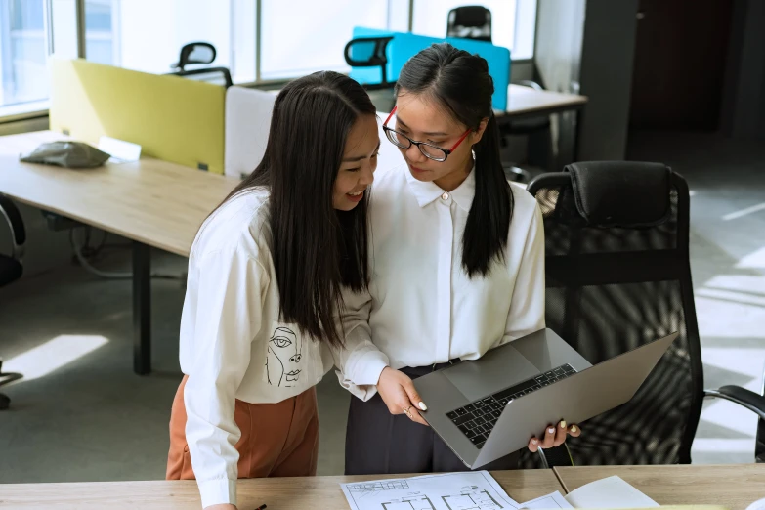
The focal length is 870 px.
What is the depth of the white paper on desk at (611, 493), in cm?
144.5
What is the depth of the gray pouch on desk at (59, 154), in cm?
367.2
